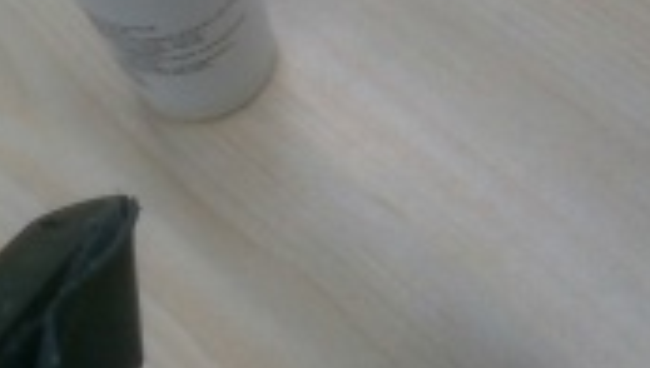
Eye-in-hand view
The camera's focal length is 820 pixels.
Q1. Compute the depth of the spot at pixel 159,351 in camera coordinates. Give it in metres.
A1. 0.149 metres

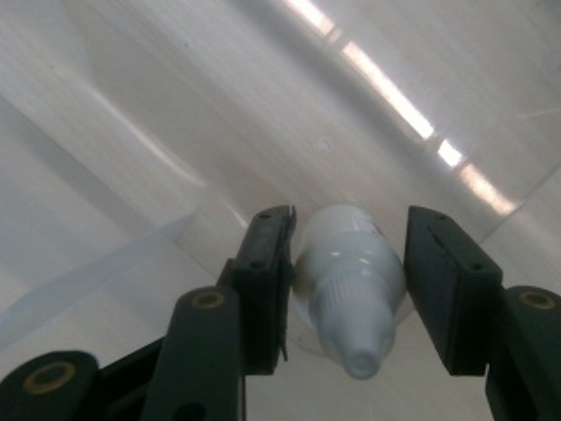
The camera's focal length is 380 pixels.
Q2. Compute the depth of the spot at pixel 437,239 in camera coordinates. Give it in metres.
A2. 0.083 metres

